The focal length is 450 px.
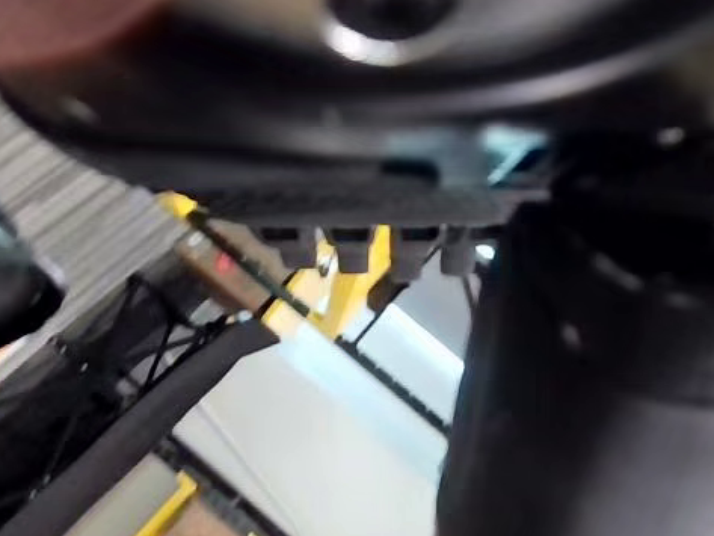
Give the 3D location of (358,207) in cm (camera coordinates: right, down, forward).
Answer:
(0.0, -0.9, 6.9)

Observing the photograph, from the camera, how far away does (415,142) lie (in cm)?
5.1

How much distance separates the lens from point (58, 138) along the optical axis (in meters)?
0.058

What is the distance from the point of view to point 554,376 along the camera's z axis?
48 mm

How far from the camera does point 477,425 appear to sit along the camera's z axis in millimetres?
59

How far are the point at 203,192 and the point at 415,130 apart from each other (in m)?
0.031

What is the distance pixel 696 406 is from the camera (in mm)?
40

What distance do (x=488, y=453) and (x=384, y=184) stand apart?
0.038 metres

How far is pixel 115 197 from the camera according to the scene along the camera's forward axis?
144.0cm

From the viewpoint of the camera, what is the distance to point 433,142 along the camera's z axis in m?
0.051

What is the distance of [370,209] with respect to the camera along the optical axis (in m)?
0.069

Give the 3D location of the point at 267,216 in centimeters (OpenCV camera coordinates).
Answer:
(-1.4, -0.8, 7.5)

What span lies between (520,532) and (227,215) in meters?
0.063

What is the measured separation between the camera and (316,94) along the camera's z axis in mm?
49

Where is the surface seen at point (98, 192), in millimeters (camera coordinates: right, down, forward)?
(-736, -209, 1374)
